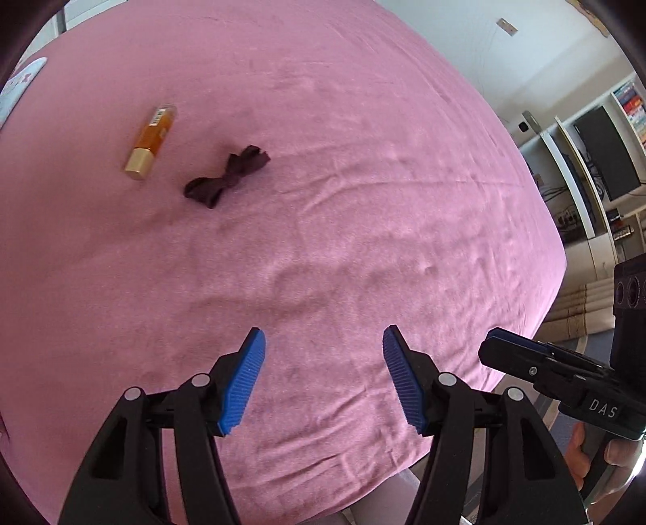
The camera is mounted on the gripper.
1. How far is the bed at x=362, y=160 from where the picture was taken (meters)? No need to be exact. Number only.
0.34
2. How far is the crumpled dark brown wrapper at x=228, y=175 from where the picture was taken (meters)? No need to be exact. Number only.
0.26
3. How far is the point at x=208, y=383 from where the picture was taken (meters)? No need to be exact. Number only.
0.07
